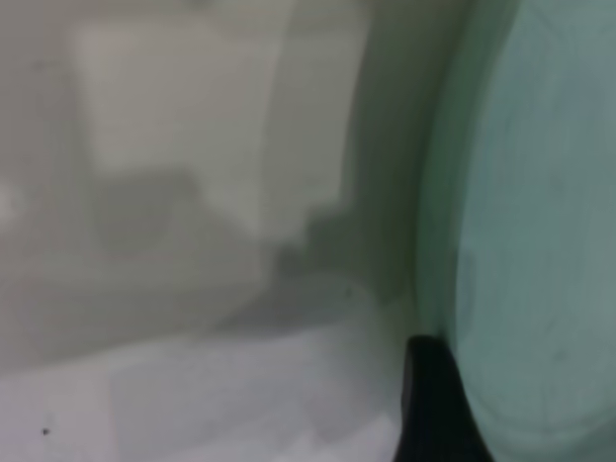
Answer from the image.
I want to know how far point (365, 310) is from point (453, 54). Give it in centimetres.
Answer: 5.9 cm
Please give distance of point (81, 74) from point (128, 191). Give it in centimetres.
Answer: 2.0 cm
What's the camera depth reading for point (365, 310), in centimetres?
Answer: 14.2 cm
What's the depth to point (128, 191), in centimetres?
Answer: 10.3 cm
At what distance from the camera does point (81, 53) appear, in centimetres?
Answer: 9.5 cm
